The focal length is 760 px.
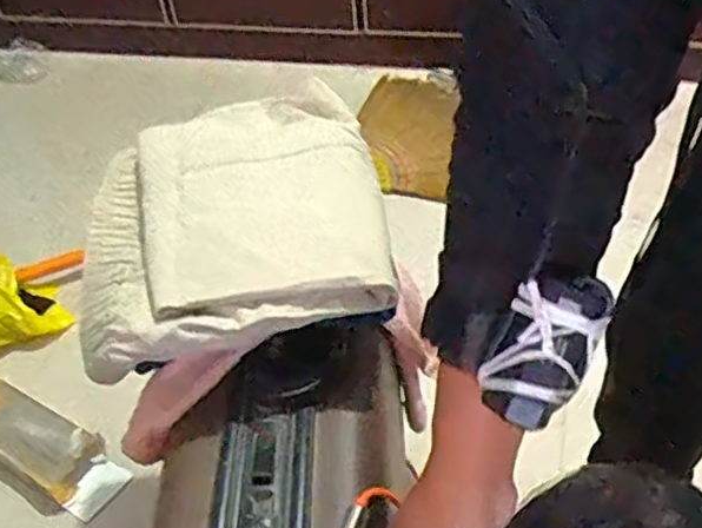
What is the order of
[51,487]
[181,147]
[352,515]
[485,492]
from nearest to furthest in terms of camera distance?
[485,492] → [352,515] → [181,147] → [51,487]

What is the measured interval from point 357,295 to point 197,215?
0.499 feet

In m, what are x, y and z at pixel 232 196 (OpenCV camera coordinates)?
(-0.096, -0.053, 0.631)

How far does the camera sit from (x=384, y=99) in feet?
5.55

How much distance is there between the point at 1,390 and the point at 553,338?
40.09 inches

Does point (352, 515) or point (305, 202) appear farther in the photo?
point (305, 202)

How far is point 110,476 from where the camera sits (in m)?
1.04

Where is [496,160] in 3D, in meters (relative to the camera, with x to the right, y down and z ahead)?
(0.074, -0.051, 0.397)

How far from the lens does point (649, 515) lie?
443 millimetres

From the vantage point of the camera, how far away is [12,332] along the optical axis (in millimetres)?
1220

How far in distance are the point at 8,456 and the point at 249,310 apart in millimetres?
665

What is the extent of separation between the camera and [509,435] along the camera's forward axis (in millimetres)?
383

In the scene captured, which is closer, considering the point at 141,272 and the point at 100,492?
the point at 141,272

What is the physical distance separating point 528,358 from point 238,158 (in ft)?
1.29

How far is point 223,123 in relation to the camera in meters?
0.71

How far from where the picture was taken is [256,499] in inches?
21.28

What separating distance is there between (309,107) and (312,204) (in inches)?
5.19

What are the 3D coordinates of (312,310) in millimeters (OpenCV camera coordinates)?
(-28, 35, 557)

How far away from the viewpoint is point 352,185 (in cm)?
64.1

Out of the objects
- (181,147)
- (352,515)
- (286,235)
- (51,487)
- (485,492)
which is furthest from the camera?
(51,487)

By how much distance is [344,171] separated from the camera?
65.1 centimetres

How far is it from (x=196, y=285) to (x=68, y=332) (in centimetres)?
74.6

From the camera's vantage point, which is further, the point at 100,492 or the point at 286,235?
the point at 100,492
